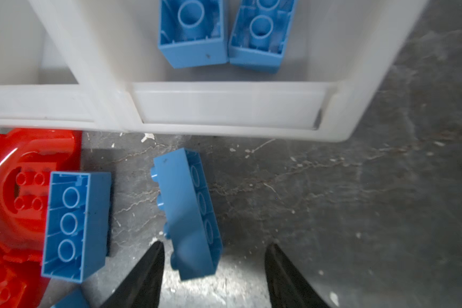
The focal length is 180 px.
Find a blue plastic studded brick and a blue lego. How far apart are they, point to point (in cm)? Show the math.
Blue plastic studded brick: pixel (191, 229), depth ≈ 9.5 cm
Blue lego: pixel (193, 35), depth ≈ 8.7 cm
Gap in the image plane ≈ 9.1 cm
Depth gap = 9.5 − 8.7 = 0.8 cm
Distance = √(gap in the image plane² + depth gap²) = √(9.1² + 0.8²) = 9.1 cm
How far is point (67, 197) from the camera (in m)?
0.126
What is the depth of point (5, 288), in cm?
12.8
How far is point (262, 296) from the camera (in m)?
0.114
